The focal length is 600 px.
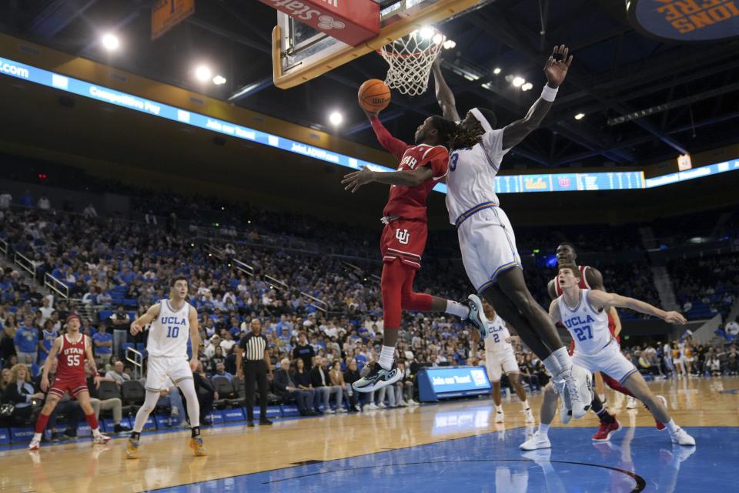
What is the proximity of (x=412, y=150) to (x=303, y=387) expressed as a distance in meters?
9.34

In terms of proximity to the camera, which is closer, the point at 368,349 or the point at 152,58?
the point at 368,349

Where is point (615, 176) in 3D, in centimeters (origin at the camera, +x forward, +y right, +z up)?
(2859, 1168, 331)

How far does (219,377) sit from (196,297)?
4.37 meters

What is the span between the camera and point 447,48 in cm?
1636

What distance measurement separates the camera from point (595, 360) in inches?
223

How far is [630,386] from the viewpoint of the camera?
18.0 ft

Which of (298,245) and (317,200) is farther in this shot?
(317,200)

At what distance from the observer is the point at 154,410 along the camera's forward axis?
35.3 feet

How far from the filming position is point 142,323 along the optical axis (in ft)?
22.2

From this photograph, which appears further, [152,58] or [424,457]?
[152,58]

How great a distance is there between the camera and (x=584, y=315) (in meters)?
5.62

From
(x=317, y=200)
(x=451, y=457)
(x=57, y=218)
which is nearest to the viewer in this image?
(x=451, y=457)

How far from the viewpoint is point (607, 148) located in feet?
84.5

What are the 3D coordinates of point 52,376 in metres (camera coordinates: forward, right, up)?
(9.79, -5.15, -2.11)

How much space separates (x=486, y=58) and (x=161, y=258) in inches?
461

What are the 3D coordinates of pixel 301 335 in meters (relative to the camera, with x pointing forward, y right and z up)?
(13.66, -1.54, -2.02)

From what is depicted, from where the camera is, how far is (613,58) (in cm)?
1986

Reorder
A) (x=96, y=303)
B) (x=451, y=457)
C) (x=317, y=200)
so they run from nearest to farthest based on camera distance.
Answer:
(x=451, y=457) → (x=96, y=303) → (x=317, y=200)

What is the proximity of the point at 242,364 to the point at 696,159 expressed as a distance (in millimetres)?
25125

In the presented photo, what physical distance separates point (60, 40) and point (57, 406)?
412 inches

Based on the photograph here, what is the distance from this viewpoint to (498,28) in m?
15.6

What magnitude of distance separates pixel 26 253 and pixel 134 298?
123 inches
